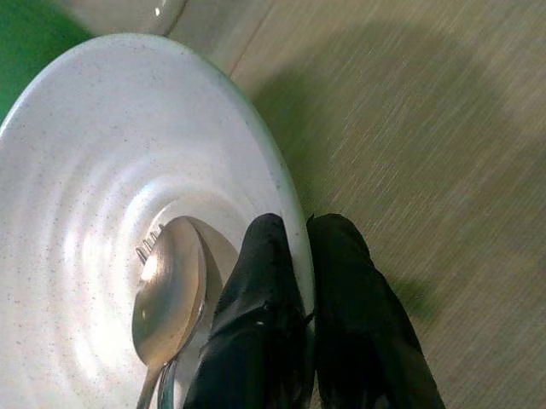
Query: Need depth of the point at 459,386 from the camera.
Result: Around 110 millimeters.
Query: Distance from camera: which is greater, the spoon at 166,290 or the point at 142,46?
Result: The spoon at 166,290.
Query: Please tell me the depth of the point at 183,244 as seen from the camera.
Result: Around 142 millimeters.
Query: Estimate how far from the lens the point at 347,179 is.
Result: Around 151 millimeters.
